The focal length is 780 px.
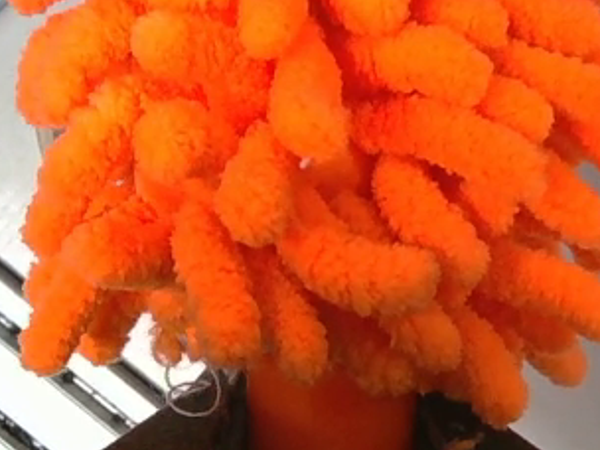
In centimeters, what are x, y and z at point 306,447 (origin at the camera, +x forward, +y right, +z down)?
(10.5, 0.1, 3.0)

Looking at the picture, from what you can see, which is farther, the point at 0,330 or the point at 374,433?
the point at 0,330

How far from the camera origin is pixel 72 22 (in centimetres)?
9.6

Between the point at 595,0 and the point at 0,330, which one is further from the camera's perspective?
the point at 0,330

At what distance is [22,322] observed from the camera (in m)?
0.30

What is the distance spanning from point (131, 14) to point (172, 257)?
0.096 ft

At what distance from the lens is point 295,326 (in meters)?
0.09

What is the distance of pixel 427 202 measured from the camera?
3.73 inches

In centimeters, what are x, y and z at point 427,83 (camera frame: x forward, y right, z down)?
(9.2, 1.5, -1.7)

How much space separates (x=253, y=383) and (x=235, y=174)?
36 millimetres

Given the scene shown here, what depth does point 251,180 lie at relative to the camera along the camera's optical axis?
3.41 inches

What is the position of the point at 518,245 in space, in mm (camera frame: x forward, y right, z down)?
(104, 30, 3)

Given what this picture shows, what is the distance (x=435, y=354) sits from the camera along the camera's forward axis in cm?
9.6

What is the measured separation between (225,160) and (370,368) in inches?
1.25

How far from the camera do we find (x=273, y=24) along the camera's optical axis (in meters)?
0.09

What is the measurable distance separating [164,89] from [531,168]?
0.146 feet

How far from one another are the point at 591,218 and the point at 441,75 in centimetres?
3.0

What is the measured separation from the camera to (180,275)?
0.306 ft

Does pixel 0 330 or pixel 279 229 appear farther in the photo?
pixel 0 330

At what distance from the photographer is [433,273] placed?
91mm
